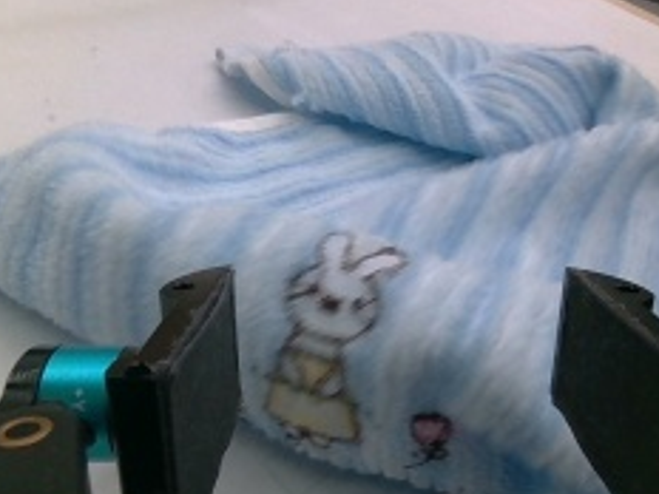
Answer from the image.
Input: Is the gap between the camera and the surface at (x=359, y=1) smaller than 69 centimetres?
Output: yes
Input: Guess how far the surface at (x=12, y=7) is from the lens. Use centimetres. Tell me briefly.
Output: Around 30.8 centimetres.
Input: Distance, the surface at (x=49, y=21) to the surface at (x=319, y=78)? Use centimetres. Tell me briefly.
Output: Looks like 14.4 centimetres.
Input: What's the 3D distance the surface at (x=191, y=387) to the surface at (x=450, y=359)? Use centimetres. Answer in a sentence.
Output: It's about 5.2 centimetres.
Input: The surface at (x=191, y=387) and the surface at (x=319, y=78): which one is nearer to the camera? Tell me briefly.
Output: the surface at (x=191, y=387)
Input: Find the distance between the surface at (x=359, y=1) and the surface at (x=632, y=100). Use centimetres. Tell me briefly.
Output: 20.9 centimetres or so.
